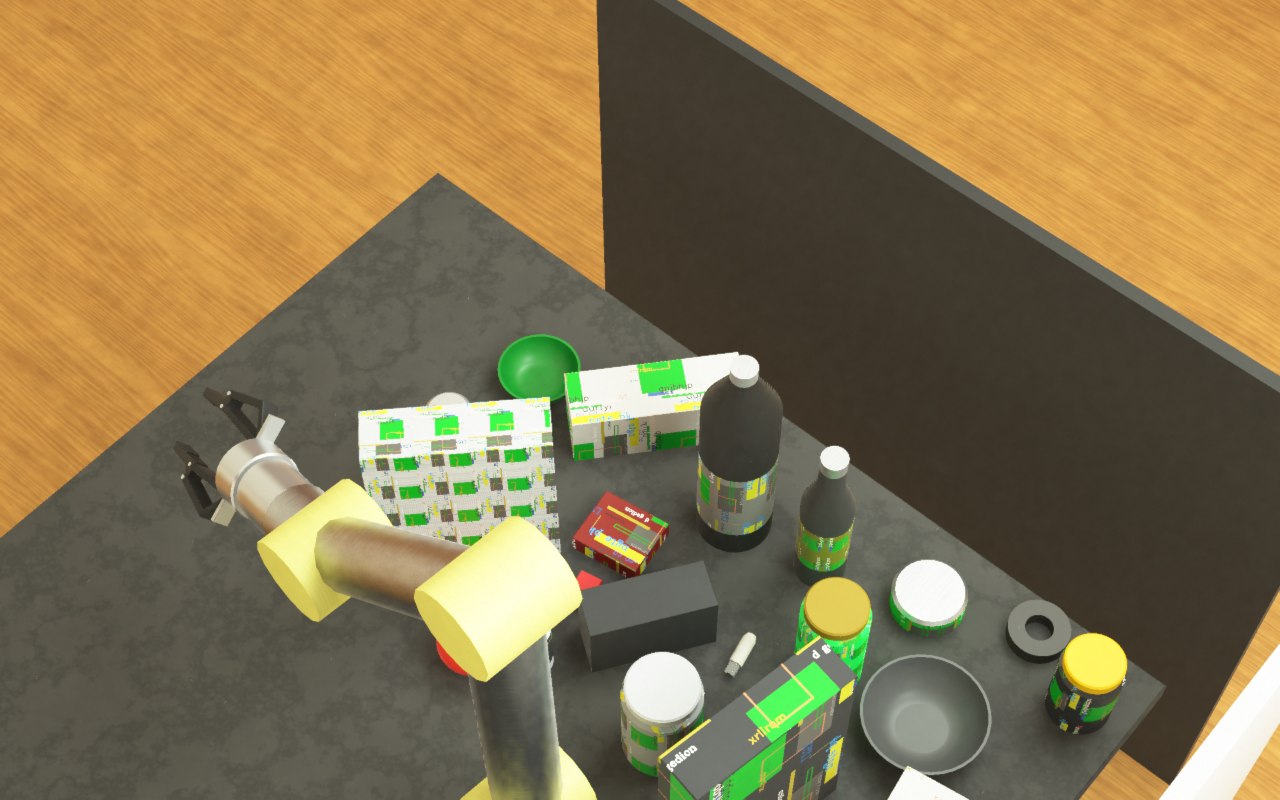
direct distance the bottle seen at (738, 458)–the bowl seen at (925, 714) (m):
0.35
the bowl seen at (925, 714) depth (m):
2.20
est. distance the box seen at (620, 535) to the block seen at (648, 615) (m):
0.15
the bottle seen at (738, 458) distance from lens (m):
2.15
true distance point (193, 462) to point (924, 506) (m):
1.30
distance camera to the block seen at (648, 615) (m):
2.17
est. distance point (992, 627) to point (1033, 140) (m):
1.71
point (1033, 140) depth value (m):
3.76
